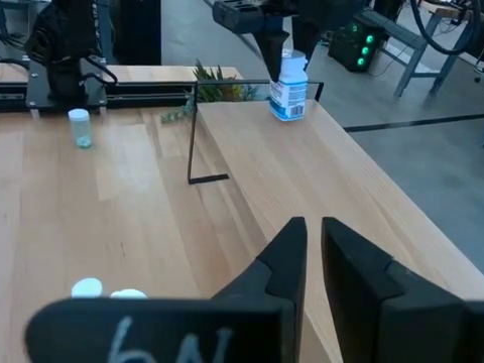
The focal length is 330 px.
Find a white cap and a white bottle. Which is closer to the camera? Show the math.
White cap: pixel (89, 287), depth ~ 31.2 cm
White bottle: pixel (287, 90), depth ~ 42.6 cm
Comparison: 31.2 < 42.6
Closer to the camera: white cap
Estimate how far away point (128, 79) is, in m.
0.75
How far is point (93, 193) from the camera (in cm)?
47.9
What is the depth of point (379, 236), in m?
0.33
